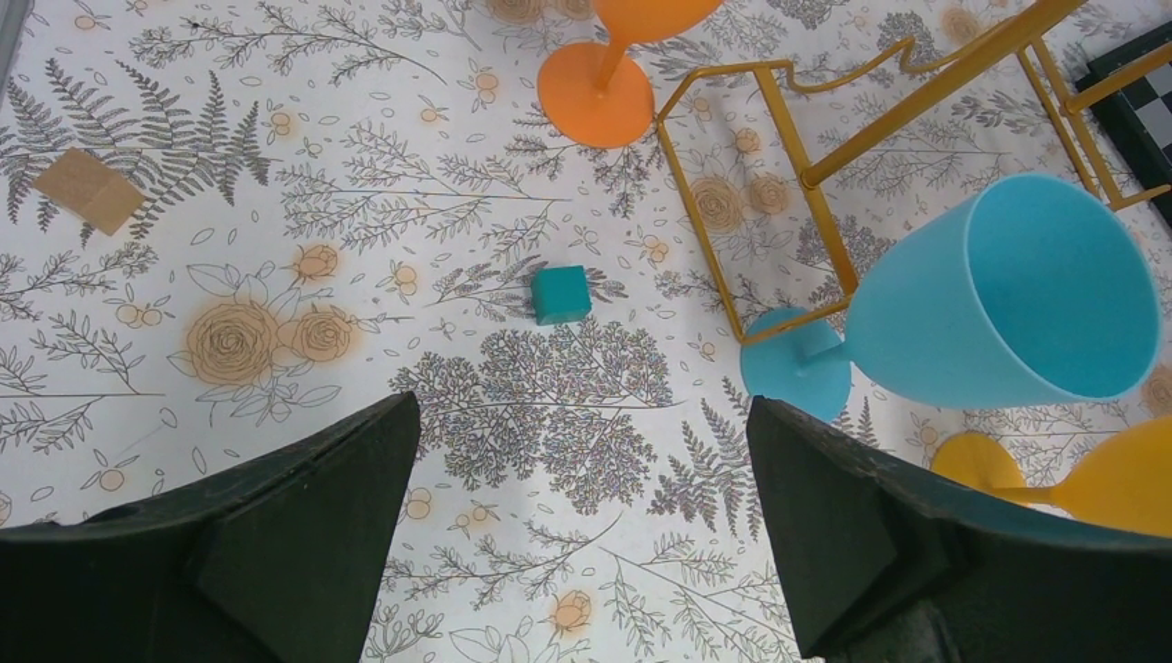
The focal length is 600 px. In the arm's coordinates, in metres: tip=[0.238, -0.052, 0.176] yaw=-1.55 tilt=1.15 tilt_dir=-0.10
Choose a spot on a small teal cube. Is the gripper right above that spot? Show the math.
Small teal cube: pixel (559, 283)
Where the gripper would land: (505, 457)
Gap right in the image ≈ 0.022 m
Gap up in the image ≈ 0.088 m
Image right, in the arm's axes = (cos(yaw), sin(yaw)) = (cos(-1.55), sin(-1.55)) = (0.021, -1.000)
Image up, in the arm's axes = (-sin(yaw), cos(yaw)) = (1.000, 0.021)
Move = gap right · image right + gap up · image up = 0.022 · (0.021, -1.000) + 0.088 · (1.000, 0.021) = (0.088, -0.020) m
Goal = tip + move = (0.238, -0.052) + (0.088, -0.020) = (0.326, -0.072) m
Distance to move = √(0.088² + (-0.020)²) = 0.090 m
Lined up (within 0.02 m)? 0.090 ≥ 0.02, so no
